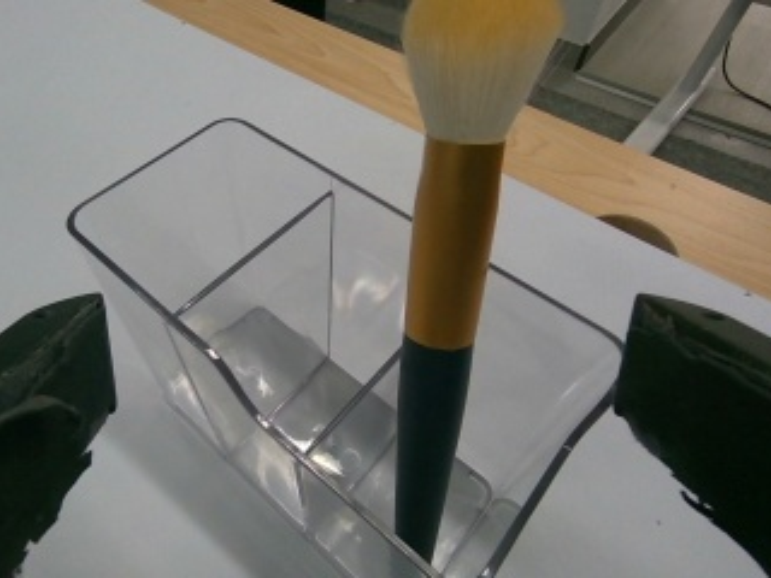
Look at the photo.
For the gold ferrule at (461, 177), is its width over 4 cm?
no

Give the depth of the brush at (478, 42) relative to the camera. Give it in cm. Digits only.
8.8

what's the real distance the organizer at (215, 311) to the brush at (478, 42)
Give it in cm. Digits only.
8.7

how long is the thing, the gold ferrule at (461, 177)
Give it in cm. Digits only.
4.5

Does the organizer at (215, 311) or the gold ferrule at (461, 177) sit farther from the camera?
organizer

